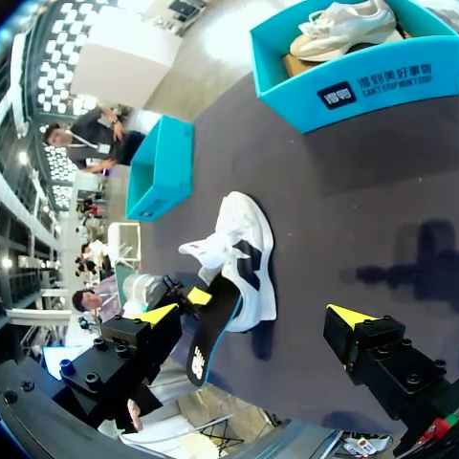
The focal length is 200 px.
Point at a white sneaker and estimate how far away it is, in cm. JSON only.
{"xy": [236, 251], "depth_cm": 36.7}
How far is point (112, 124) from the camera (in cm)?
122.5
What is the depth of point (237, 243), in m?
0.377
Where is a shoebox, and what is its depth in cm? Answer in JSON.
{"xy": [162, 162], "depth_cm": 55.4}
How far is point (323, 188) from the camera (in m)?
0.338
